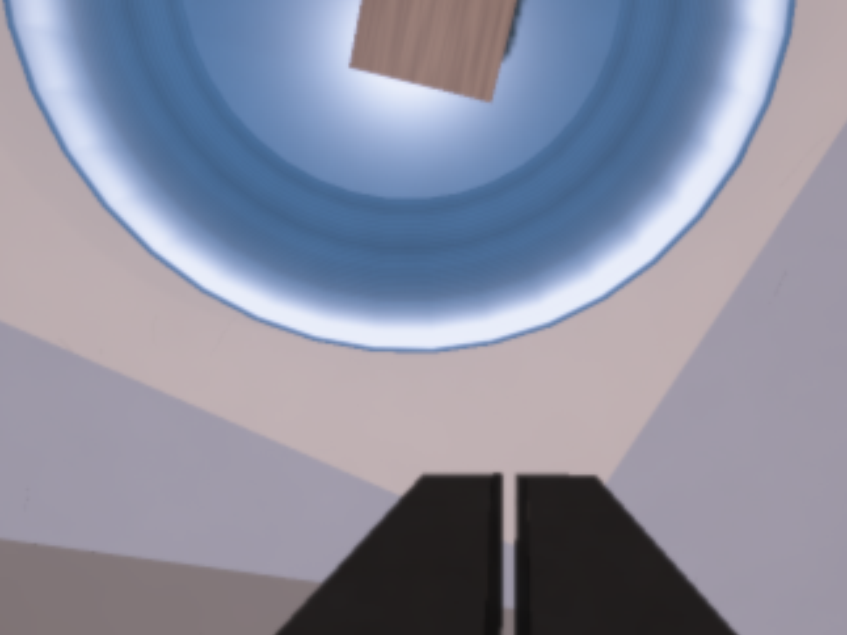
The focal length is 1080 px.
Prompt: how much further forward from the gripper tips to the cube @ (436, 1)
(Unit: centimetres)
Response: 26.0 cm

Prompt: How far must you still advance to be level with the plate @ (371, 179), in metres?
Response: 0.306 m

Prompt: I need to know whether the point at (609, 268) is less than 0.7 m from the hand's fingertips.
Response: yes

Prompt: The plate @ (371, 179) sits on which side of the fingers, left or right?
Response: left

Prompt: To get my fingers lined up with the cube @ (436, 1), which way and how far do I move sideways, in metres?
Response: 0.024 m to the left

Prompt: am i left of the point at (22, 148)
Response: no

